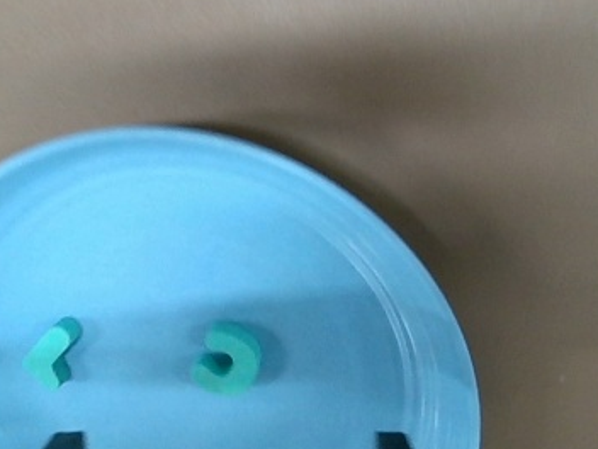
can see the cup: N
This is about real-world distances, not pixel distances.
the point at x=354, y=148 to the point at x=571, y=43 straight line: 67 mm
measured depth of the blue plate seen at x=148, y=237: 212 mm
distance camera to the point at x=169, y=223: 209 mm
